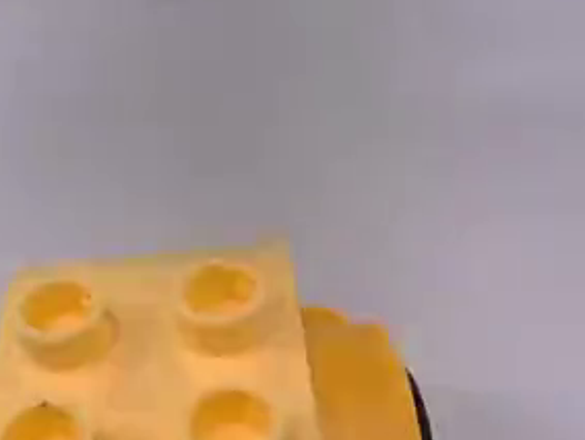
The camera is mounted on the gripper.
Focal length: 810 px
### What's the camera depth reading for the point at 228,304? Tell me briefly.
Somewhere near 8.7 centimeters.

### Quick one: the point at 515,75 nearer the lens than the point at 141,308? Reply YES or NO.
NO

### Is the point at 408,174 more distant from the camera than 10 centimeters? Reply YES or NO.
YES

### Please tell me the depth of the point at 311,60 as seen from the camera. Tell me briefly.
Somewhere near 18.9 centimeters.

